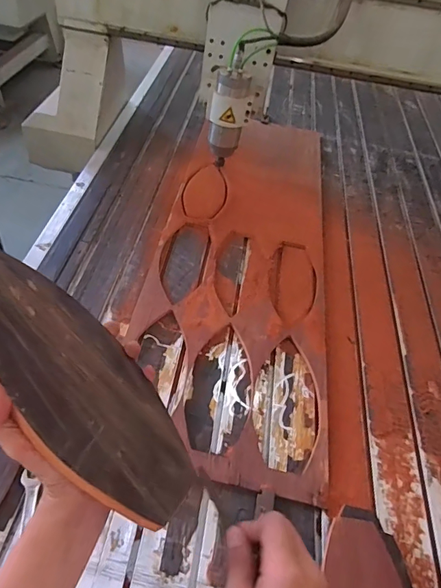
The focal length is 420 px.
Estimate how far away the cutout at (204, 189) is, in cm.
130.0
